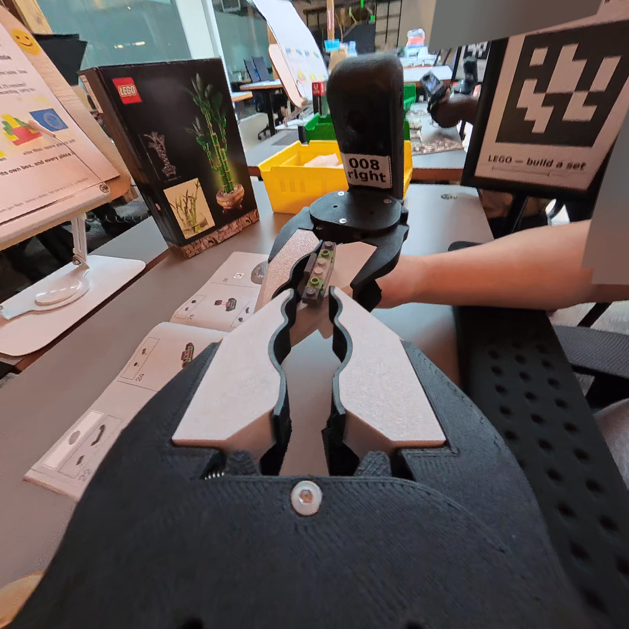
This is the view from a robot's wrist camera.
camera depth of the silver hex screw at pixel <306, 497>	53 millimetres.
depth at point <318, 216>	204 millimetres.
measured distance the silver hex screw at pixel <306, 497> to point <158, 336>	341 millimetres.
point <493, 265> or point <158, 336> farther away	Point <158, 336>.
